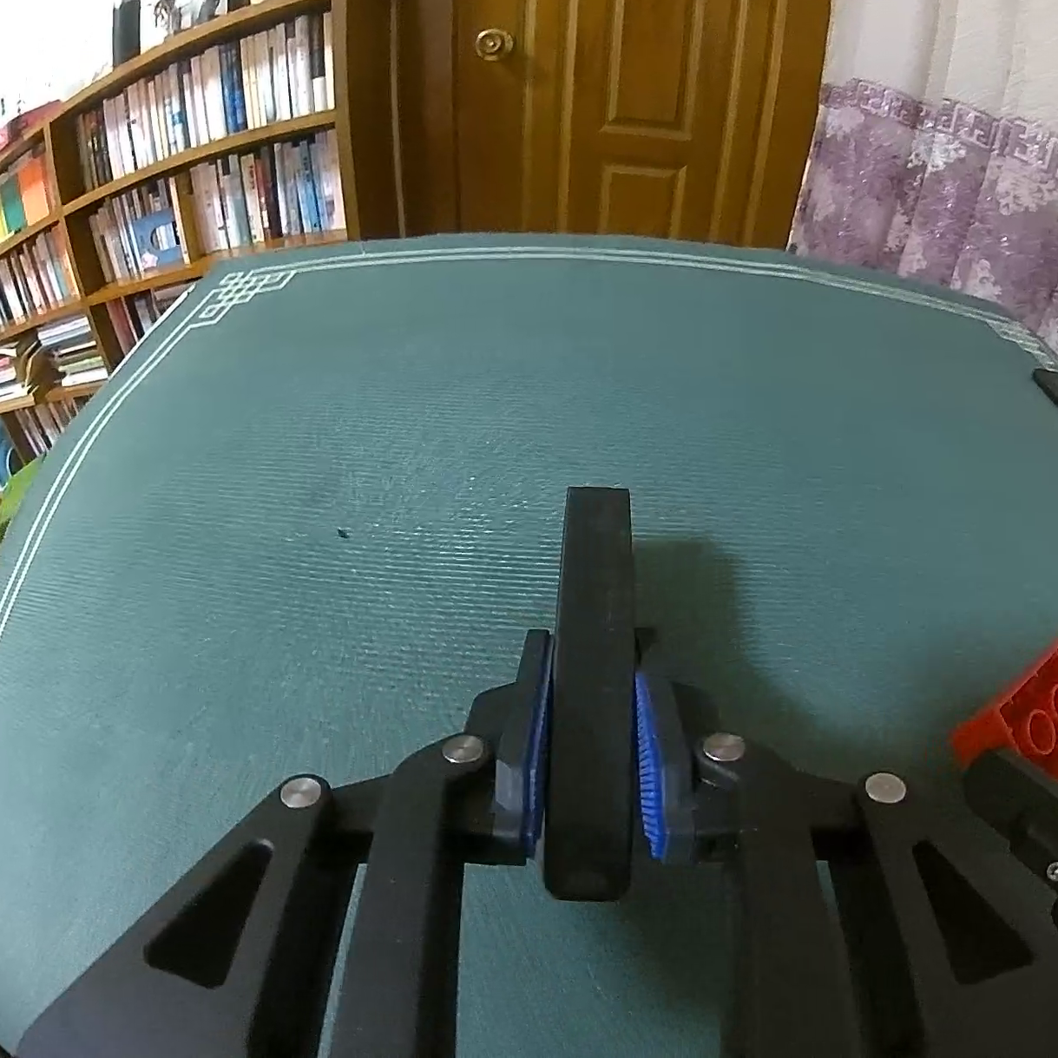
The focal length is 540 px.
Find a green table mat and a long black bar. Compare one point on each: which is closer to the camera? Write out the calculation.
Green table mat: at (332, 537), depth ≈ 17.2 cm
Long black bar: at (594, 555), depth ≈ 12.3 cm
Compare the depths: 12.3 < 17.2
Closer: long black bar
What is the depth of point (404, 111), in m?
0.83
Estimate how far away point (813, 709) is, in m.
0.14
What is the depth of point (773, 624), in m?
0.16
